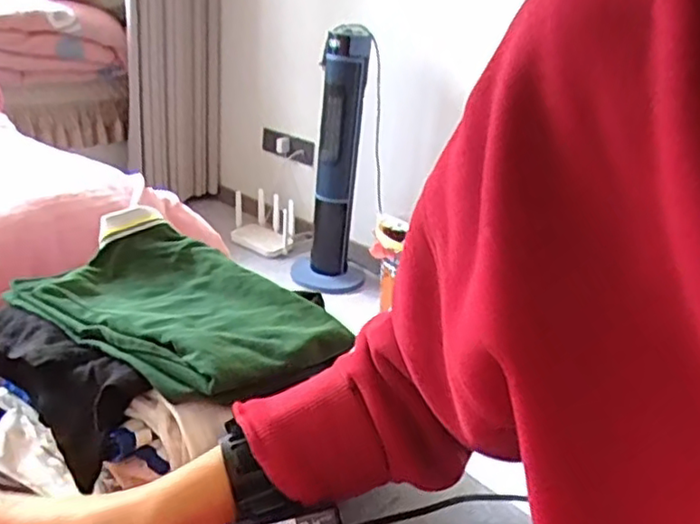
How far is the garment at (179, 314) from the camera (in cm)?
52.8
